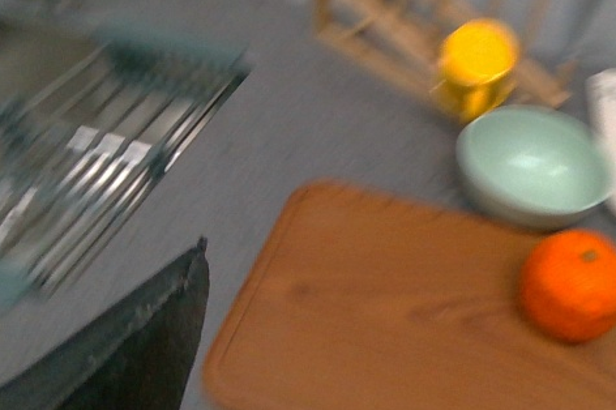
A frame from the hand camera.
how far do my fingers have to go to hit the orange at column 576, row 278, each way
Roughly is fine. Right 5 inches, then down 7 inches, then forward 8 inches
How far forward of the tool tip is the wooden board at column 376, row 340, along the tool axis? Roughly is fine. 8 inches
How far is the wooden board at column 376, row 340 displaced vertically from the end effector's aim, in the end effector frame? Roughly is fine. Down 9 inches
